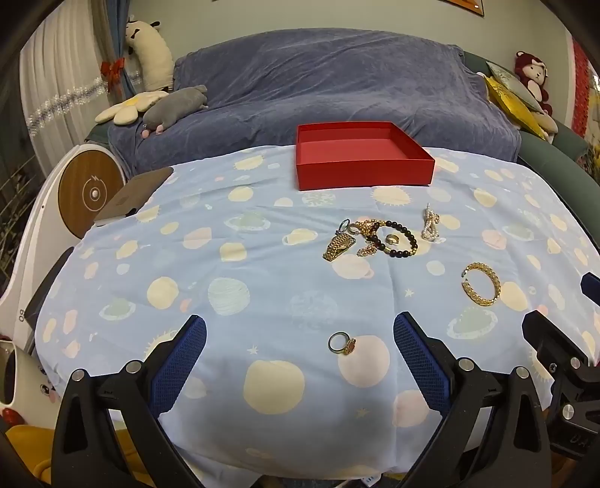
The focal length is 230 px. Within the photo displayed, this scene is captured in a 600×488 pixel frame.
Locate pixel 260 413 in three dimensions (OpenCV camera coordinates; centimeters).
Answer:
(-3.4, 13.3, 15.6)

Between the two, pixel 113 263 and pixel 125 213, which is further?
pixel 125 213

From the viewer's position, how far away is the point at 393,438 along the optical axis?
5.07 inches

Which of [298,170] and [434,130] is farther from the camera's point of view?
[434,130]

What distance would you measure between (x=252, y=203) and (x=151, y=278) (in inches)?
7.70

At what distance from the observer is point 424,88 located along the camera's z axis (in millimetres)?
952

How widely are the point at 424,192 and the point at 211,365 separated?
400mm

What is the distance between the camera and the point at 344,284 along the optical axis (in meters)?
0.24

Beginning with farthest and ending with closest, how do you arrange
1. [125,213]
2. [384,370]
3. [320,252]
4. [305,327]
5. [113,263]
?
1. [125,213]
2. [113,263]
3. [320,252]
4. [305,327]
5. [384,370]

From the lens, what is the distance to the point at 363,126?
50.5 cm

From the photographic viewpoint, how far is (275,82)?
3.477 ft

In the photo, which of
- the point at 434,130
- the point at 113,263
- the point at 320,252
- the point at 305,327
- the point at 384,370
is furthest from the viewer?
the point at 434,130

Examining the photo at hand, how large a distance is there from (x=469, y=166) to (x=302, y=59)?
1.13 metres

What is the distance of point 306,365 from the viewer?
0.18 m

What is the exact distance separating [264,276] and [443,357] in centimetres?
21.3

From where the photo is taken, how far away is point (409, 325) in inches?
3.70

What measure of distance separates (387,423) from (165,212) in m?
0.46

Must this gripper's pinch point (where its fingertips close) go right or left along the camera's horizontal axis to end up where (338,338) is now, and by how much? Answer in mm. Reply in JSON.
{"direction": "right", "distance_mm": 34}

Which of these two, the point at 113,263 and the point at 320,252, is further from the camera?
the point at 113,263

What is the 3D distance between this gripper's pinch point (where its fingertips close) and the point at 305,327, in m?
0.09

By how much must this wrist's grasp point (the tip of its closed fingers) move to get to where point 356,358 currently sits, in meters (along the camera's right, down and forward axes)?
(0.048, 0.058, 0.055)

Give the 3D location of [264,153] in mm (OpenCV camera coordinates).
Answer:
(-86, -233, 510)

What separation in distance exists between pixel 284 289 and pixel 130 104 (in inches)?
59.13

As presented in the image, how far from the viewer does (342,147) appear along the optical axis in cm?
49.5

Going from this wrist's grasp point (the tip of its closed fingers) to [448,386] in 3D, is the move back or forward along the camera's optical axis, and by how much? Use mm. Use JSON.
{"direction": "back", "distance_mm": 73}

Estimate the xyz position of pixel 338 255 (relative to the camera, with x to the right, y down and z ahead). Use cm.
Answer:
(4.4, 0.3, 27.2)

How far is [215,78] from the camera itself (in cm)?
115.3
